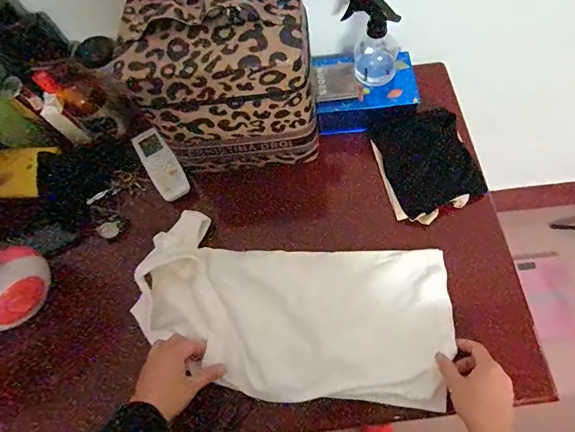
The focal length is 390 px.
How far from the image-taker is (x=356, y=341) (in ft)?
1.756

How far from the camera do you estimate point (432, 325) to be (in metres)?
0.522

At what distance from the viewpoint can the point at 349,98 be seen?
2.065 feet

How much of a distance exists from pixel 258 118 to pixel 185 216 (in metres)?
0.205

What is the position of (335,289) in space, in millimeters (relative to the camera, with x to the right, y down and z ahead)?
(72, 107, 567)

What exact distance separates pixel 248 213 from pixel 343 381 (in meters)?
0.324

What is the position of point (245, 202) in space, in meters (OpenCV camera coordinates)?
(-0.072, -0.025, 0.703)

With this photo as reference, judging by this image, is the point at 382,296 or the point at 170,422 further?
the point at 382,296

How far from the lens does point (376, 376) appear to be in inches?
20.22

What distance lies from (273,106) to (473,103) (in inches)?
54.34

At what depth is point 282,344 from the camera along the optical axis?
55.1cm

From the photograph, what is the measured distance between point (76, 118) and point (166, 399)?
469 millimetres

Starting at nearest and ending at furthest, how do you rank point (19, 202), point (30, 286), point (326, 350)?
point (326, 350) < point (30, 286) < point (19, 202)

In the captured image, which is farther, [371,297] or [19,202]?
[19,202]

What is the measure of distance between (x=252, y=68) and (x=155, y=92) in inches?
5.11

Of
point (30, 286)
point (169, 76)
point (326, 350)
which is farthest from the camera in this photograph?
point (30, 286)

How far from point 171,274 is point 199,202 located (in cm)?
15.0

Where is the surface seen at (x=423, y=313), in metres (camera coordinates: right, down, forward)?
(0.190, 0.136, 0.532)

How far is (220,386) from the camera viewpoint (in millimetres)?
530

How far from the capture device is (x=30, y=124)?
68.5 cm

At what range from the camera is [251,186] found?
2.287 ft

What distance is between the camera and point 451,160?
2.059 feet

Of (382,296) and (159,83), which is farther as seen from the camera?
(382,296)
